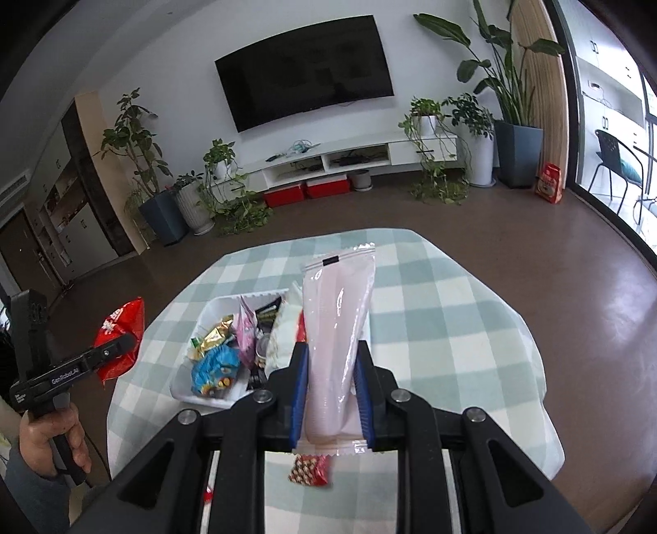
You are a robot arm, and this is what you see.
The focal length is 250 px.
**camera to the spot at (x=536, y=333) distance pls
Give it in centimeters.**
about 71.8 cm

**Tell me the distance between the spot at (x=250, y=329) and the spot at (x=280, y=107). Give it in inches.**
about 80.2 in

